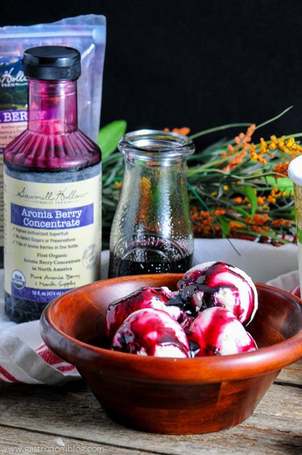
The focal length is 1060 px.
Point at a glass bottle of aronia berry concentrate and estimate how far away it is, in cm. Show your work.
Pixel: (49, 191)
Endpoints: (38, 317), (56, 46)
Size in the image = sqrt((56 - 38)^2 + (317 - 46)^2) = 272 px
Physical size ≈ 19.9 cm
Depth = focal length * physical size / size in the image = 1060 * 19.9 / 272 = 77.6 cm
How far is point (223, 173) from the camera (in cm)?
91.9
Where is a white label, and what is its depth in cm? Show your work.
Pixel: (50, 235)
Endpoints: (37, 301), (57, 173)
Size in the image = sqrt((57 - 37)^2 + (301 - 173)^2) = 130 px
Physical size ≈ 9.5 cm
Depth = focal length * physical size / size in the image = 1060 * 9.5 / 130 = 77.5 cm
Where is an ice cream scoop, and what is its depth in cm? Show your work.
Pixel: (220, 289)
Endpoints: (182, 278), (257, 301)
Size in the image = sqrt((257 - 182)^2 + (301 - 278)^2) = 78 px
Physical size ≈ 5.0 cm
Depth = focal length * physical size / size in the image = 1060 * 5.0 / 78 = 67.9 cm
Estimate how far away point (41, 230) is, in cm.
77.3
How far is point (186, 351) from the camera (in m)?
0.627
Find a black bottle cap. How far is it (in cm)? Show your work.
Pixel: (52, 63)
Endpoints: (23, 62), (80, 63)
Size in the image = sqrt((80 - 23)^2 + (63 - 62)^2) = 57 px
Physical size ≈ 4.1 cm
Depth = focal length * physical size / size in the image = 1060 * 4.1 / 57 = 76.2 cm
